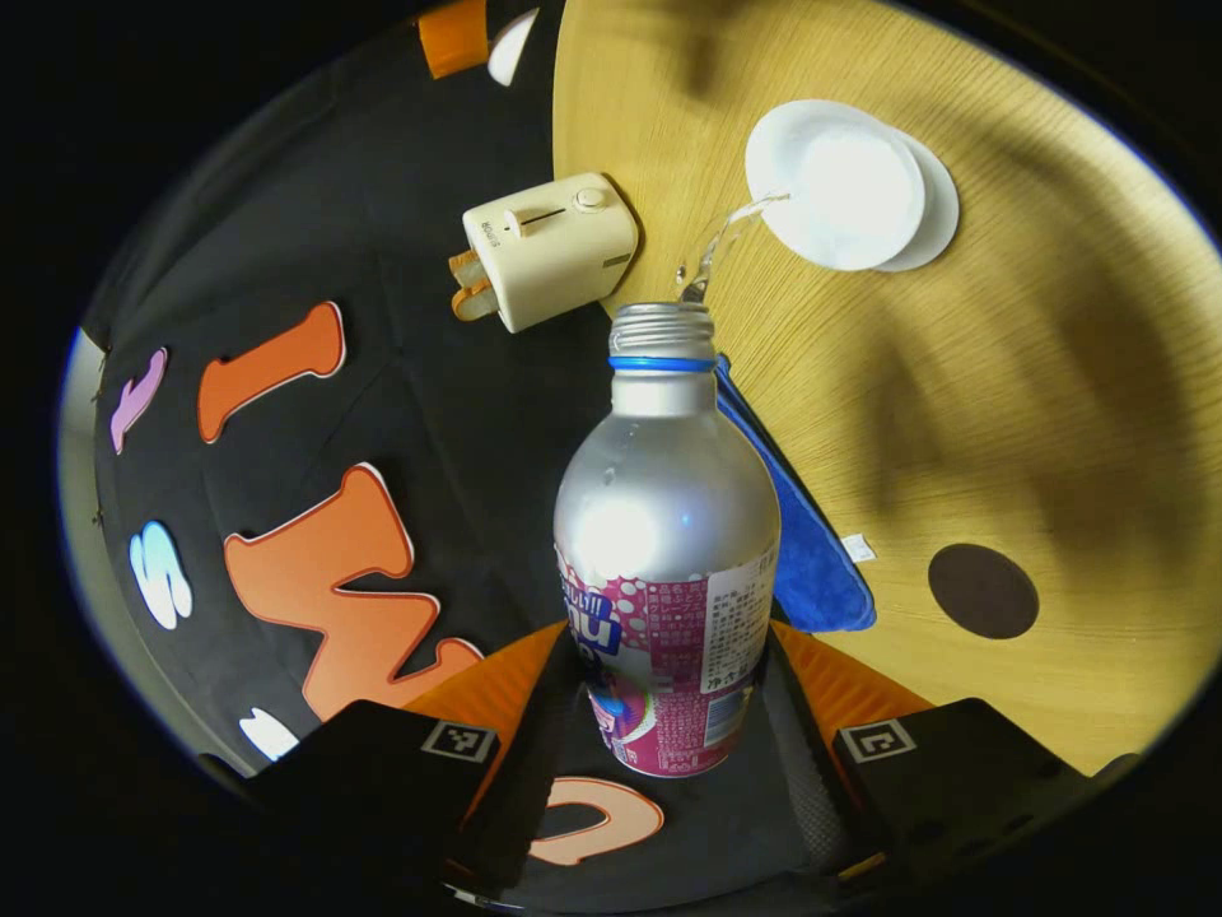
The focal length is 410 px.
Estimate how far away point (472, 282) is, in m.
0.371
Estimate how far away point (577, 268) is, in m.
0.352
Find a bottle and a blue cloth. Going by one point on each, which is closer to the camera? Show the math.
Bottle: pixel (663, 507), depth ≈ 8.7 cm
Blue cloth: pixel (822, 590), depth ≈ 37.2 cm
Compare the depths: 8.7 < 37.2
Answer: bottle
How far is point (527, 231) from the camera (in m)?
0.301
